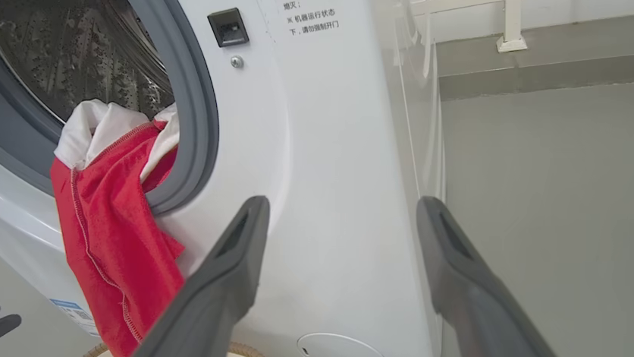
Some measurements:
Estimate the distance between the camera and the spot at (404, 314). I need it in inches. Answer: 13.1
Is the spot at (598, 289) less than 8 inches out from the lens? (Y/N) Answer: N.
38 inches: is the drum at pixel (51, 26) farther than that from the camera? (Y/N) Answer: N.
